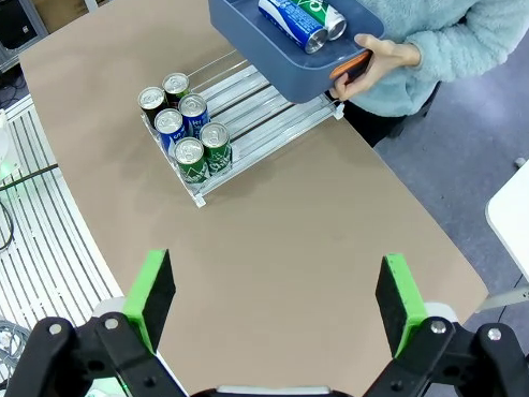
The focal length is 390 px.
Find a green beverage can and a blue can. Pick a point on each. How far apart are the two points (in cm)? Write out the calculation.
Green beverage can: at (310, 2), depth ≈ 63.6 cm
Blue can: at (277, 8), depth ≈ 62.7 cm
Offset in the image plane ≈ 6.0 cm
Depth offset = 63.6 - 62.7 = 0.9 cm
Distance = √(offset in the image plane² + depth offset²) = √(6.0² + 0.9²) = 6.1 cm
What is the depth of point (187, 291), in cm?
68.0
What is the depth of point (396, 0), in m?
0.617
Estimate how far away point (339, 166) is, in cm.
80.0
